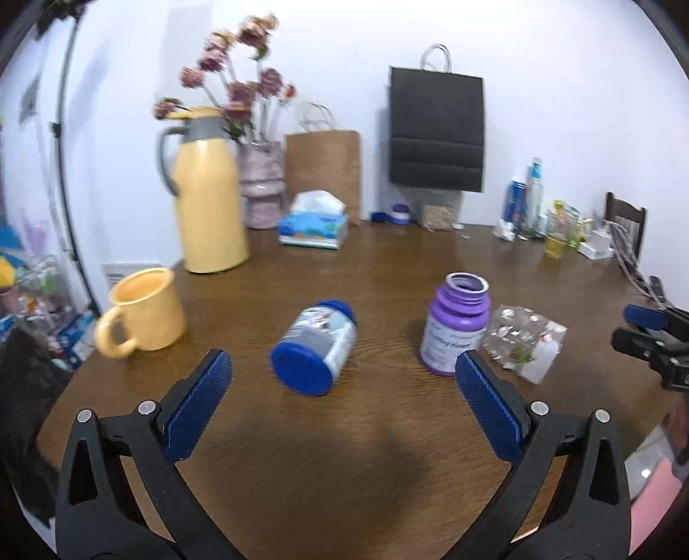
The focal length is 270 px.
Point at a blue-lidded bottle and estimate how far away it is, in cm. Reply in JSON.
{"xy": [309, 358], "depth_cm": 21.0}
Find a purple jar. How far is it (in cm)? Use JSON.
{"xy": [457, 319], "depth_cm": 22.7}
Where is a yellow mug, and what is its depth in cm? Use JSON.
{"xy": [147, 302], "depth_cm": 24.7}
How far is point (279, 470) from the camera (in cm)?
16.5
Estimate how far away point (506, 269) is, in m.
0.494
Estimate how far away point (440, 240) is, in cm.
63.8
